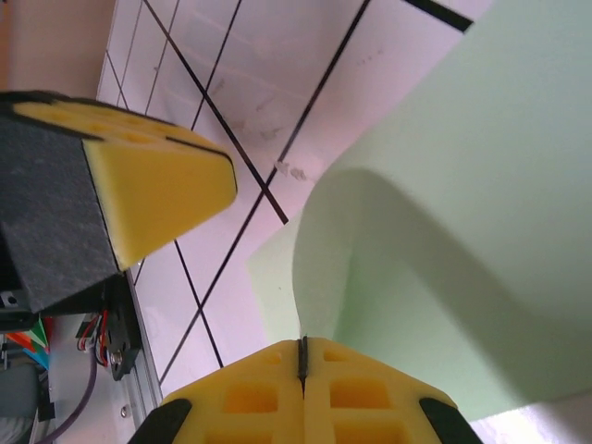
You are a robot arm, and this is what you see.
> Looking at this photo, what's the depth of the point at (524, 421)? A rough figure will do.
9 cm
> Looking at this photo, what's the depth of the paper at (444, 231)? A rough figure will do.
11 cm
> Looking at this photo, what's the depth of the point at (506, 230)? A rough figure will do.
10 cm
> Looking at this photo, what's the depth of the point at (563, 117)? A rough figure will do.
9 cm
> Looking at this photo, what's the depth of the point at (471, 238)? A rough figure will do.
11 cm
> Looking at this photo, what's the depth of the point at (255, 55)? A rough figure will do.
20 cm
